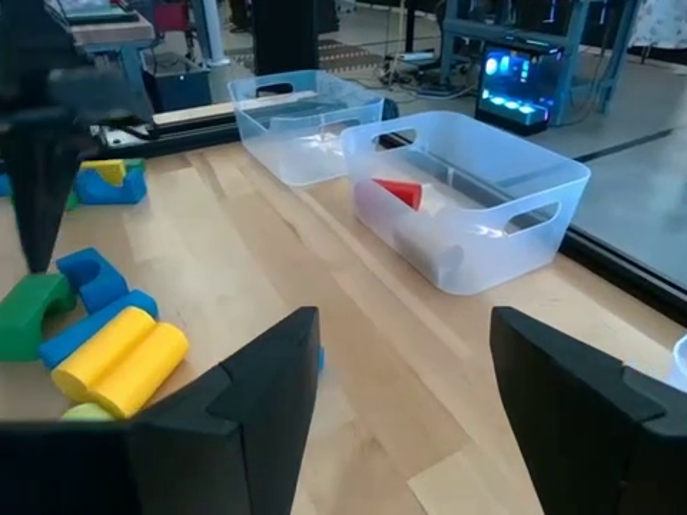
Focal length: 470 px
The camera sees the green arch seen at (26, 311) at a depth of 0.322 metres.
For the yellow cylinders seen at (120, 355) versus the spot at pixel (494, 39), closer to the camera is the yellow cylinders seen at (120, 355).
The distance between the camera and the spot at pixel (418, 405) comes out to 0.282 metres.
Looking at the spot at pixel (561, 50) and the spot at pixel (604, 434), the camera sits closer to the spot at pixel (604, 434).
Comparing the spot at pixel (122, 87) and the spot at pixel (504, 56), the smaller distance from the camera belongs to the spot at pixel (122, 87).
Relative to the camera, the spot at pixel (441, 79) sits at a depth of 3.918 metres.
